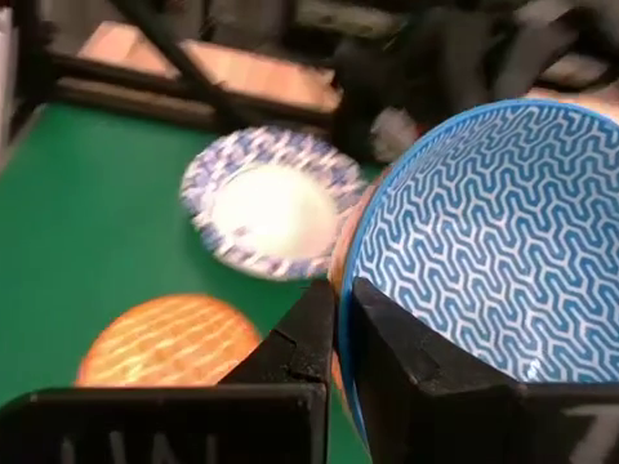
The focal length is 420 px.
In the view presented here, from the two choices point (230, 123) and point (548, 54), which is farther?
point (230, 123)

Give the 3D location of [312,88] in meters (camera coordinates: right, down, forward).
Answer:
(0.004, -0.201, 0.586)

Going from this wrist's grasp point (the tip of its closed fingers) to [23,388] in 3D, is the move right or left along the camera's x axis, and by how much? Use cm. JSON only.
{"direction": "left", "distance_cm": 21.8}

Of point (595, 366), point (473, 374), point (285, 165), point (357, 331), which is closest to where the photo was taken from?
point (473, 374)

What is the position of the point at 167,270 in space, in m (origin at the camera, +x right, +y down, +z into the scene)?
(-0.130, 0.035, 0.381)

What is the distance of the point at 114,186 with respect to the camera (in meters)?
0.422

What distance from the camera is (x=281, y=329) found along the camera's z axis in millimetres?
77

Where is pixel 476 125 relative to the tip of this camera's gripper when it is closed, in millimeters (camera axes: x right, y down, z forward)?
(39, -50, 14)

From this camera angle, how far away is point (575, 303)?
0.476ft

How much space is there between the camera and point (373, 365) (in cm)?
8.1

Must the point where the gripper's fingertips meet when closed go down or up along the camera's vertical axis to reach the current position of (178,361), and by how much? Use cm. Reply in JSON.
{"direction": "down", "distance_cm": 7.0}

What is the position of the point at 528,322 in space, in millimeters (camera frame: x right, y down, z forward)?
(76, 31, 145)

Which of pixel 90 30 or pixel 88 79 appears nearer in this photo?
pixel 88 79

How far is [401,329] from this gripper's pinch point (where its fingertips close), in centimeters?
3.3

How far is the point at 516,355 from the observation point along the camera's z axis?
14.1 cm

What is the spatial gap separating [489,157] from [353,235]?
61 mm

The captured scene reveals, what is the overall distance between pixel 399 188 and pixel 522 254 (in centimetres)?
5.5

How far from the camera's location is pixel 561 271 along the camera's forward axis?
146 millimetres

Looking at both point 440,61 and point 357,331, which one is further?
point 440,61

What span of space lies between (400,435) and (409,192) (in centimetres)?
7.9

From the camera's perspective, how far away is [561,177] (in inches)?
5.55

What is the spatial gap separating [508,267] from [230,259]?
0.818 feet

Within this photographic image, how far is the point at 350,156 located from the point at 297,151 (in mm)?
79

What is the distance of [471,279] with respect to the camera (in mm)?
143

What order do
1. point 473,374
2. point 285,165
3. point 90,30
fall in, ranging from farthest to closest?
point 90,30
point 285,165
point 473,374

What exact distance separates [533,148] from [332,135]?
394 mm

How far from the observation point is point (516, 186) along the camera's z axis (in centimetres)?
14.2
